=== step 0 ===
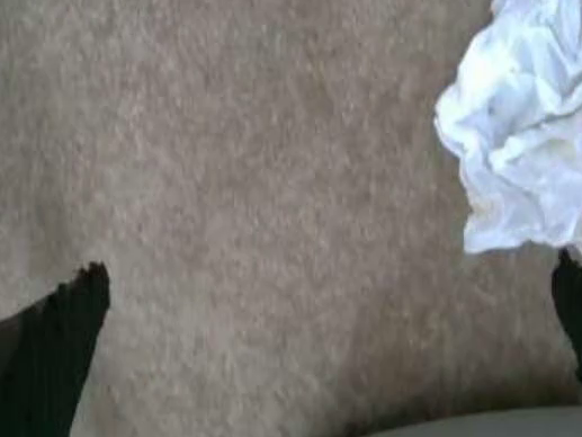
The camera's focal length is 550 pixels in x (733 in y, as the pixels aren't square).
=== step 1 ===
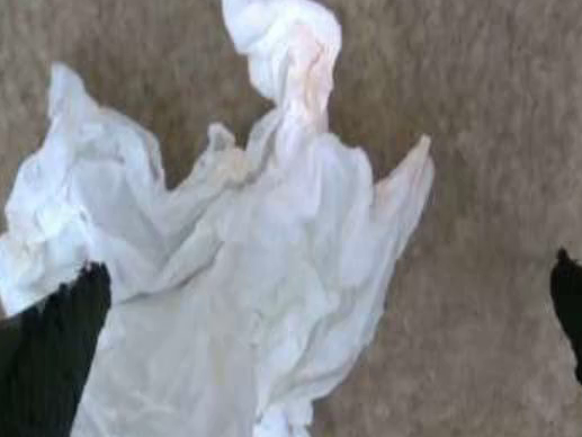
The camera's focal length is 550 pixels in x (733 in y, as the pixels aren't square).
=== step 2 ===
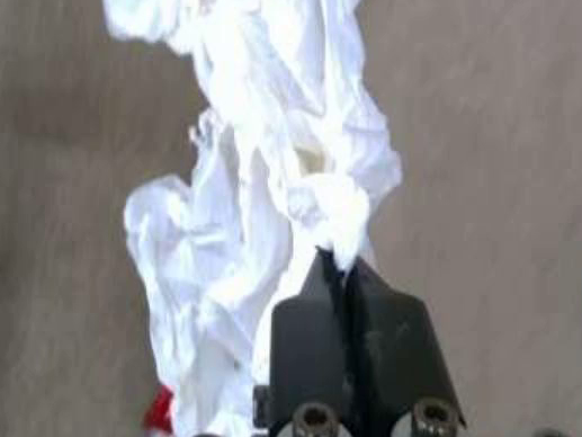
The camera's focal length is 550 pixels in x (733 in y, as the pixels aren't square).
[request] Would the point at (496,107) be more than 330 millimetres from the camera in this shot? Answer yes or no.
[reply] yes
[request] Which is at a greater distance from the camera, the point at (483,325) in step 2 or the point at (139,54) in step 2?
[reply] the point at (139,54) in step 2
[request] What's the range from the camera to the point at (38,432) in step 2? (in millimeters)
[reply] 507 millimetres
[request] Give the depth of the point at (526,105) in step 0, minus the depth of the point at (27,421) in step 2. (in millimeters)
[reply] -315 millimetres
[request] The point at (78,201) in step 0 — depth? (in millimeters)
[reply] 315 millimetres
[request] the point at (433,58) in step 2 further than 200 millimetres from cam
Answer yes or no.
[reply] yes
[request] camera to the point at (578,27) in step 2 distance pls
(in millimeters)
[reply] 414 millimetres
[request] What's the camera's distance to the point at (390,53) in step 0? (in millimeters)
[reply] 225 millimetres
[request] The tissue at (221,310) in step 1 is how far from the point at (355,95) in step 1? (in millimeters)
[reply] 45 millimetres
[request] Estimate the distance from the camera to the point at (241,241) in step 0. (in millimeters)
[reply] 283 millimetres
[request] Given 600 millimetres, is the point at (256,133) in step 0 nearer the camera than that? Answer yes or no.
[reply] yes
